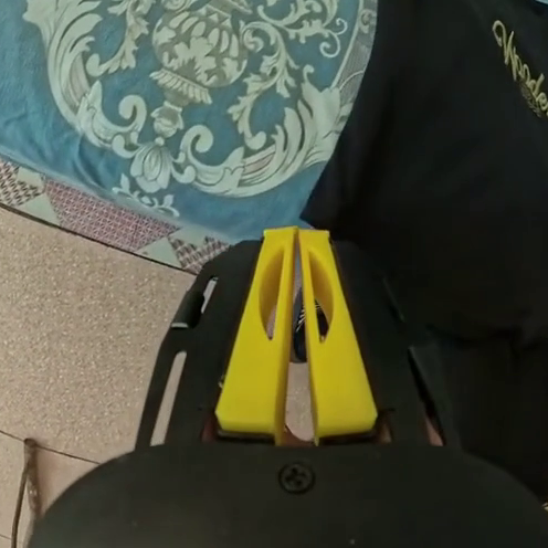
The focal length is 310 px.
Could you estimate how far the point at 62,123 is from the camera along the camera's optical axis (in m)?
0.167

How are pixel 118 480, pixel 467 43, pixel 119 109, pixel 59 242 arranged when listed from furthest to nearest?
pixel 59 242
pixel 467 43
pixel 119 109
pixel 118 480

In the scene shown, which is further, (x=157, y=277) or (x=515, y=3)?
(x=157, y=277)

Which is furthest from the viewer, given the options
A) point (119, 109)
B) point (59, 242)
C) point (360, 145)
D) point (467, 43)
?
point (59, 242)

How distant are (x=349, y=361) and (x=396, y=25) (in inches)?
12.48

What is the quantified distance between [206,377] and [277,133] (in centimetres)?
18.7

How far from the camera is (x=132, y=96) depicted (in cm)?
17.2

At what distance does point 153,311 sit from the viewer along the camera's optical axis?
77.4cm

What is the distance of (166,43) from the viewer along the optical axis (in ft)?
0.566

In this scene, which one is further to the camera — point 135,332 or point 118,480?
point 135,332

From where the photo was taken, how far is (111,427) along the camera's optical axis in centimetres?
79.1

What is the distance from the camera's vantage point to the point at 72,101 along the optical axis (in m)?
0.161

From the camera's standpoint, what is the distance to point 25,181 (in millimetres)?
559

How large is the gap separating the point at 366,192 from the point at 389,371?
7.64 inches

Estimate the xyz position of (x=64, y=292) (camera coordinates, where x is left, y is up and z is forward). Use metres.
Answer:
(0.520, -0.055, 0.678)

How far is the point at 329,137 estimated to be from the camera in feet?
0.741

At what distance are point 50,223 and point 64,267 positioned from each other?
11.2 centimetres

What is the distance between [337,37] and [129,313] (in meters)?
0.748

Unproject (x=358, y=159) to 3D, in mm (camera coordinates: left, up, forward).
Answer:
(-64, 87, 221)

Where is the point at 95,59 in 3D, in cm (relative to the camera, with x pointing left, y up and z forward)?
(12.4, 13.9, 15.7)

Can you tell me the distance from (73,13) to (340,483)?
0.927 ft

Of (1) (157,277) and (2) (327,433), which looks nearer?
(2) (327,433)

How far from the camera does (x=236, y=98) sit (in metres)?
0.196
